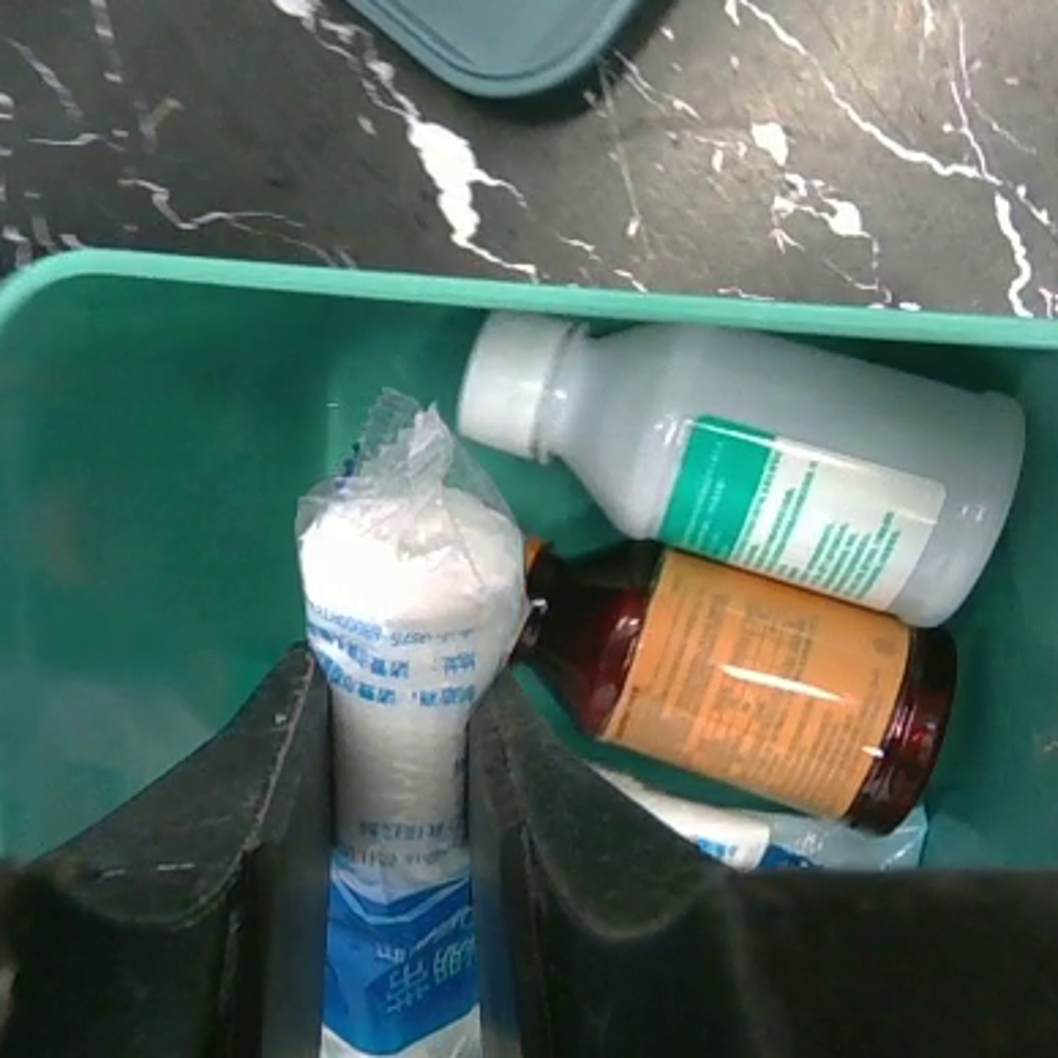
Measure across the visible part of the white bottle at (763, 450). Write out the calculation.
Real size: about 9.8 cm
Endpoints: (470, 360), (1001, 524)
Apparent size = sqrt((1001 - 470)^2 + (524 - 360)^2) = 556 px
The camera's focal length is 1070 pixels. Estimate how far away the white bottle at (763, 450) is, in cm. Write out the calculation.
Depth = focal length * real size / apparent size = 1070 * 9.8 / 556 = 18.9 cm
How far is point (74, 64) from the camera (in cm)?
25.8
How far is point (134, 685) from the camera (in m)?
0.192
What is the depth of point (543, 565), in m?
0.217
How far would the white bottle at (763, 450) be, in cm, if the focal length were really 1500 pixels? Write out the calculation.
Depth = focal length * real size / apparent size = 1500 * 9.8 / 556 = 26.4 cm
